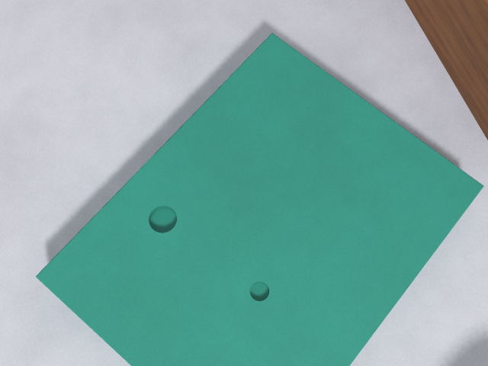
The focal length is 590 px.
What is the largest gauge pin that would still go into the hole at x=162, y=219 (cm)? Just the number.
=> 1.2
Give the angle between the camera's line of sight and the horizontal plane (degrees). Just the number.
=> 71
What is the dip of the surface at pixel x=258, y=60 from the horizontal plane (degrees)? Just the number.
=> 0
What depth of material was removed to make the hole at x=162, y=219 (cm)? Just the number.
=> 0.5
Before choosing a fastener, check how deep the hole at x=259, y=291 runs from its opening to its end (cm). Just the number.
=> 0.4
